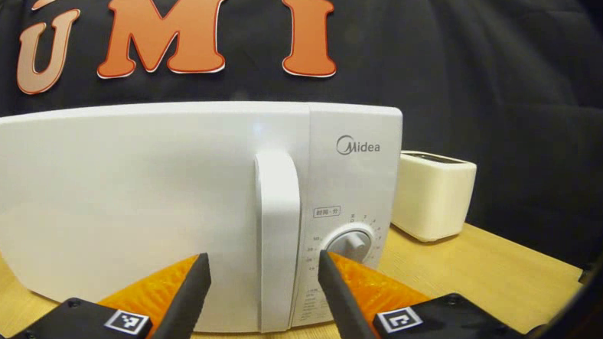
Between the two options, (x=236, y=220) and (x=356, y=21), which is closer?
(x=236, y=220)

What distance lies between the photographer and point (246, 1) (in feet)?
1.720

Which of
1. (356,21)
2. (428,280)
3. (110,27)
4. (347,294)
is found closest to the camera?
(347,294)

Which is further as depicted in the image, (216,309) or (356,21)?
(356,21)

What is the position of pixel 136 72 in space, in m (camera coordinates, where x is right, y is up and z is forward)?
(-0.435, 0.294, 0.496)

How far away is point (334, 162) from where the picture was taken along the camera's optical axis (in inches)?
6.22

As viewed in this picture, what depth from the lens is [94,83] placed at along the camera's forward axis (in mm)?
456

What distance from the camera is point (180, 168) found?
0.131m

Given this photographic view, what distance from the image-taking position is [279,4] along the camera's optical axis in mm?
555

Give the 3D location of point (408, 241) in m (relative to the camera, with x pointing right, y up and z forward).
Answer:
(0.209, -0.157, 0.422)

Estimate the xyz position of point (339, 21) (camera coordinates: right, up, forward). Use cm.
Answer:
(13.8, 50.4, 61.8)

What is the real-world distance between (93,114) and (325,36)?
26.79 inches

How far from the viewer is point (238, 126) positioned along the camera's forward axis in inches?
5.32

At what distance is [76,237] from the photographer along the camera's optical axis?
0.118 metres

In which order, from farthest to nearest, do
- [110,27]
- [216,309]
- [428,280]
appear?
[110,27] > [428,280] > [216,309]

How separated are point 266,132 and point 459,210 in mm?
416

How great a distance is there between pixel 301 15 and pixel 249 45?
198 mm

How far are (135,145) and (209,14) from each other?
0.627 m

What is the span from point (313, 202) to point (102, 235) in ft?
0.501

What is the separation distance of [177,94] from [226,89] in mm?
134

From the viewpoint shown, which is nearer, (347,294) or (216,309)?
(347,294)

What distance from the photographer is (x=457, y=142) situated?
802mm

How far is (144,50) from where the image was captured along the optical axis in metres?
0.482
